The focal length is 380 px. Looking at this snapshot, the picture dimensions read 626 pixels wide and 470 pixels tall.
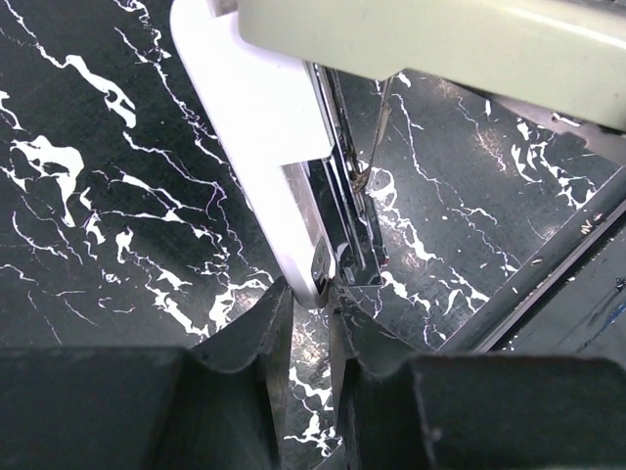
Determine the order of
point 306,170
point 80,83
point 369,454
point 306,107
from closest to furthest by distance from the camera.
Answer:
1. point 369,454
2. point 306,107
3. point 306,170
4. point 80,83

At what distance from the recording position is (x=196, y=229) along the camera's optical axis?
0.843 ft

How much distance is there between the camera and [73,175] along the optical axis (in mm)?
236

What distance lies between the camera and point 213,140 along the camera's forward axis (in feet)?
0.82

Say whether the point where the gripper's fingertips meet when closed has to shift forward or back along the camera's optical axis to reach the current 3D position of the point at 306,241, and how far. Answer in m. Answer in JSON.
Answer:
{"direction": "back", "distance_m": 0.026}

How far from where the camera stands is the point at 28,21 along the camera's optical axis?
219mm

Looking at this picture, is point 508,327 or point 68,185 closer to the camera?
point 68,185

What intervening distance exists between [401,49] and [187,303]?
0.764 ft

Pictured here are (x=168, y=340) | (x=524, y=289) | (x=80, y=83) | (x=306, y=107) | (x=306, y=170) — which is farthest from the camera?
(x=524, y=289)

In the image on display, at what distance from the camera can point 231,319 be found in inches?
10.71

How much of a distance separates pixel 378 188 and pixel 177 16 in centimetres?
21.2

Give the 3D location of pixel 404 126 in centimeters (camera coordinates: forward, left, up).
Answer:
(27.6, -6.5, 8.1)

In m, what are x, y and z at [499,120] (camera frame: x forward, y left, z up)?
(0.291, -0.142, 0.090)

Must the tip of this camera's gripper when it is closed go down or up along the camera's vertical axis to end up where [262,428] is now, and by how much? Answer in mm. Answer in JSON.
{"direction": "down", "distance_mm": 17}

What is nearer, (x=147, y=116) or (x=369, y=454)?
(x=369, y=454)

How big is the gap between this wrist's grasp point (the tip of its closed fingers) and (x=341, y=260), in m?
0.02

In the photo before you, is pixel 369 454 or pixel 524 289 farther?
pixel 524 289

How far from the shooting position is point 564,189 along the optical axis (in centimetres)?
31.3

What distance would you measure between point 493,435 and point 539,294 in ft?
1.15

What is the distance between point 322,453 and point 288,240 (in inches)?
10.02

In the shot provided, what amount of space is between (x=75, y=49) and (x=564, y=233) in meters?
0.38

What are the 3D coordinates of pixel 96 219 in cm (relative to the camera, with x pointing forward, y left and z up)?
(24.3, 14.0, 1.2)

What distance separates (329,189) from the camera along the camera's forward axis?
12.9cm

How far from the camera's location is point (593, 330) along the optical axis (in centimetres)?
33.9

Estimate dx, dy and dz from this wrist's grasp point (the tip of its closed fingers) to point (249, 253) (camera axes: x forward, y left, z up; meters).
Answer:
(0.118, 0.043, 0.009)

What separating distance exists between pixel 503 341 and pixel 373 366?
30.7 cm

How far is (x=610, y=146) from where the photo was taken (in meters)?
0.07
